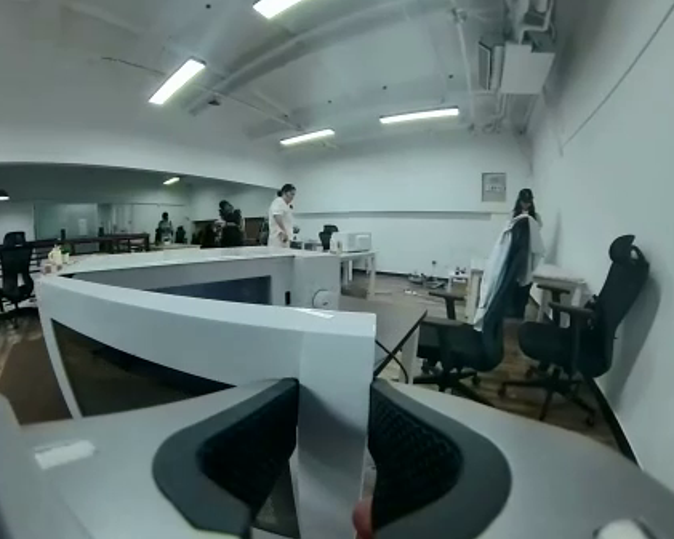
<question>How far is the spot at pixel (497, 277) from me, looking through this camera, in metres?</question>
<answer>Around 1.158m.</answer>
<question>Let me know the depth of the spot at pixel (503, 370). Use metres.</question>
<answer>Around 1.698m.</answer>
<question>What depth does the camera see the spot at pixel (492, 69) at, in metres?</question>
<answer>Around 1.980m.</answer>
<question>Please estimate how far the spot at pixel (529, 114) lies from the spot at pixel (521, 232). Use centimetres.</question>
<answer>Around 399.1cm.</answer>
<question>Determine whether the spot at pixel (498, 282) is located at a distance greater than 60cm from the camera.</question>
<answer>Yes.</answer>
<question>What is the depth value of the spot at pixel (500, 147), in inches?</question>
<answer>Around 152.5in.</answer>
